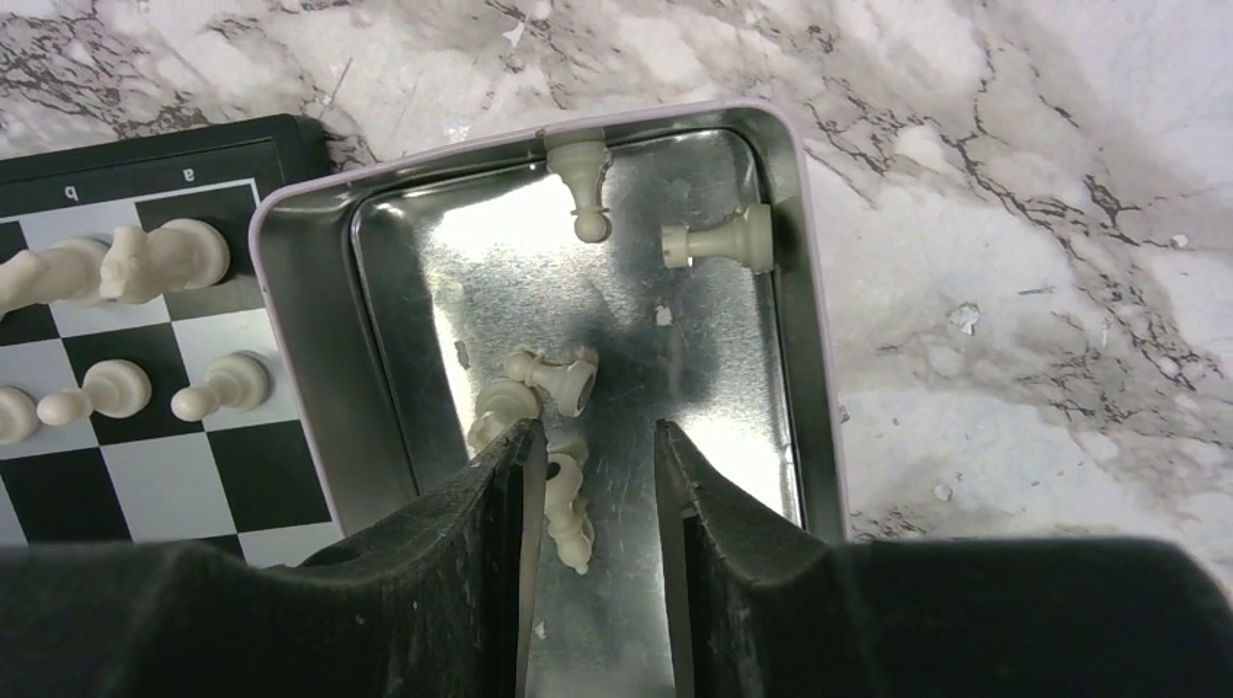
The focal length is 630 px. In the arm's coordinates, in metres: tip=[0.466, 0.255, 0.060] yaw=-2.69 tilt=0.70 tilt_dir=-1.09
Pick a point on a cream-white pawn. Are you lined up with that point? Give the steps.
Cream-white pawn: at (233, 388)
Spot straight below the gripper: (605, 396)
Offset right in the picture ≈ -0.096 m
Offset up in the picture ≈ 0.009 m
Picture right, in the arm's axes = (cos(yaw), sin(yaw)) = (cos(-2.69), sin(-2.69)) = (-0.900, -0.436)
Picture up, in the arm's axes = (-sin(yaw), cos(yaw)) = (0.436, -0.900)
Move = offset right × picture right + offset up × picture up = -0.096 × (-0.900, -0.436) + 0.009 × (0.436, -0.900) = (0.090, 0.034) m
New position = tip + move = (0.466, 0.255) + (0.090, 0.034) = (0.556, 0.289) m
Distance to move = √(0.090² + 0.034²) = 0.096 m
Lined up (within 0.02 m)? 0.096 ≥ 0.02, so no
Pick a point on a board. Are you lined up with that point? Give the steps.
Board: at (143, 479)
Spot straight below the gripper: (605, 396)
Offset right in the picture ≈ -0.133 m
Offset up in the picture ≈ -0.020 m
Picture right, in the arm's axes = (cos(yaw), sin(yaw)) = (cos(-2.69), sin(-2.69)) = (-0.900, -0.436)
Picture up, in the arm's axes = (-sin(yaw), cos(yaw)) = (0.436, -0.900)
Move = offset right × picture right + offset up × picture up = -0.133 × (-0.900, -0.436) + (-0.020) × (0.436, -0.900) = (0.111, 0.076) m
New position = tip + move = (0.466, 0.255) + (0.111, 0.076) = (0.577, 0.331) m
Distance to move = √(0.111² + 0.076²) = 0.135 m
Lined up (within 0.02 m)? 0.135 ≥ 0.02, so no
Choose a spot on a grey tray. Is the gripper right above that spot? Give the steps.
Grey tray: at (429, 272)
Spot straight below the gripper: (605, 396)
Offset right in the picture ≈ -0.049 m
Offset up in the picture ≈ 0.037 m
Picture right, in the arm's axes = (cos(yaw), sin(yaw)) = (cos(-2.69), sin(-2.69)) = (-0.900, -0.436)
Picture up, in the arm's axes = (-sin(yaw), cos(yaw)) = (0.436, -0.900)
Move = offset right × picture right + offset up × picture up = -0.049 × (-0.900, -0.436) + 0.037 × (0.436, -0.900) = (0.060, -0.012) m
New position = tip + move = (0.466, 0.255) + (0.060, -0.012) = (0.526, 0.243) m
Distance to move = √(0.060² + (-0.012)²) = 0.061 m
Lined up (within 0.02 m)? 0.061 ≥ 0.02, so no
